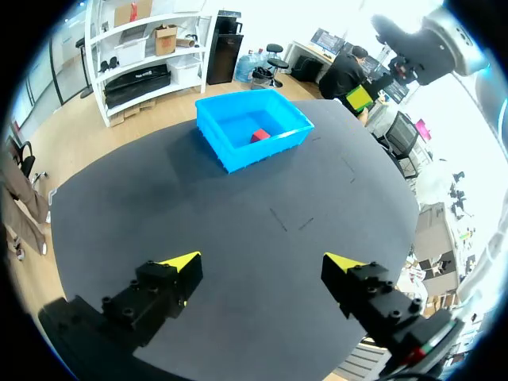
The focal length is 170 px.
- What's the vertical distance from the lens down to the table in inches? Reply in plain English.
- The camera is 10.7 inches above the table.
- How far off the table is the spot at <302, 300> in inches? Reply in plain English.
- Measured up from the table, the spot at <302, 300> is at 0.0 inches.
